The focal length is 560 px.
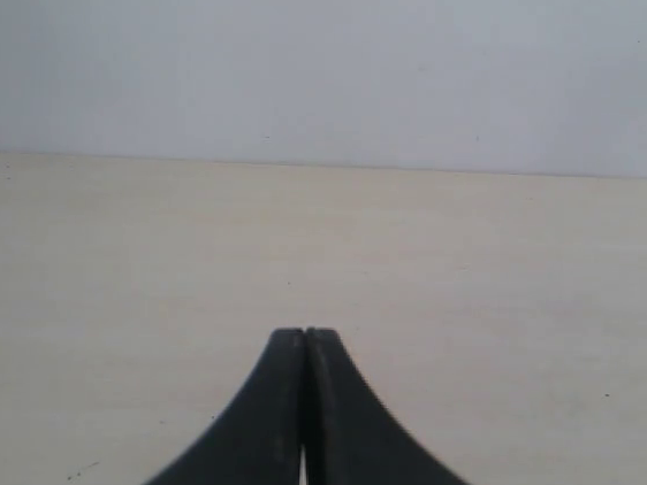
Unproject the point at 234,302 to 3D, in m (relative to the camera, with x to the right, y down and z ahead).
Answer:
(-0.071, 0.048, 0.452)

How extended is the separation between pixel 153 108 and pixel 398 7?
29.6 cm

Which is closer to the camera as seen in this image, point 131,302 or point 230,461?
point 230,461

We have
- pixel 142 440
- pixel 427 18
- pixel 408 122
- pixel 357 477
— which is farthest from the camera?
pixel 408 122

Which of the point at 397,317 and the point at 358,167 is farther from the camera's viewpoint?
the point at 358,167

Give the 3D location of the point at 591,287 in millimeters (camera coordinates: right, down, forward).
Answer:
(232, 39, 506)

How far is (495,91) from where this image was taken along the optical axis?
649mm

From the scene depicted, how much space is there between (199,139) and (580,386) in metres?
0.476

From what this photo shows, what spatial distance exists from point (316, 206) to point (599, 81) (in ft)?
1.152

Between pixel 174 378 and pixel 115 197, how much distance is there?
0.280 m

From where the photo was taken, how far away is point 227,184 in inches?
25.01

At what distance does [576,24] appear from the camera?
609 millimetres

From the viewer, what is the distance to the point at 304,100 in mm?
646

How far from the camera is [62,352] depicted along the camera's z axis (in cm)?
39.3

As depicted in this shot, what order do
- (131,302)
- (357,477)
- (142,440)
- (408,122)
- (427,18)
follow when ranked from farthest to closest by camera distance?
(408,122)
(427,18)
(131,302)
(142,440)
(357,477)

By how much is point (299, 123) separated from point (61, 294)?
335 mm

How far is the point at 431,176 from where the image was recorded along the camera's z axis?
68.9cm

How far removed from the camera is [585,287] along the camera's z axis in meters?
0.505

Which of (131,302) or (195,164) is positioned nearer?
(131,302)

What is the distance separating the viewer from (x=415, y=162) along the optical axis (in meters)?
0.699

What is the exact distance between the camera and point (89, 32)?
0.594 metres

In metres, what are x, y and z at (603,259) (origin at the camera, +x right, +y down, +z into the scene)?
(0.264, 0.015, 0.549)

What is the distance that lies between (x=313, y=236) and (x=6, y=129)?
400mm
